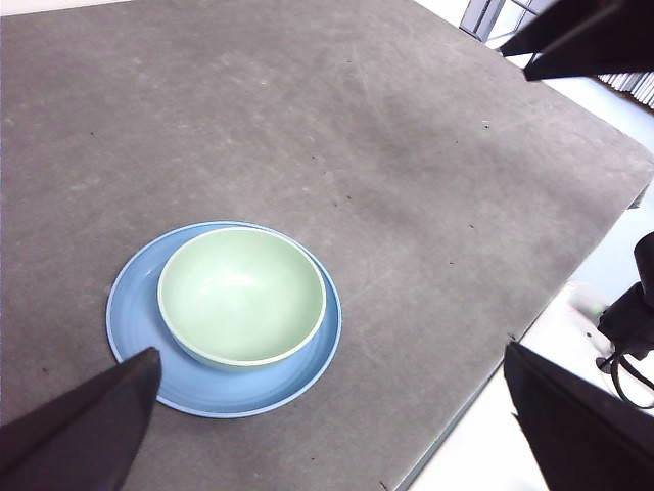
Question: Suppose the photo fades out column by column, beginning on the left. Is the plate @ <198, 389> gone before the middle of the picture?
Answer: Yes

Question: With pixel x increasing to the right, is the plate @ <198, 389>'s x-coordinate minus the image centre's x positive or negative?
Answer: Negative

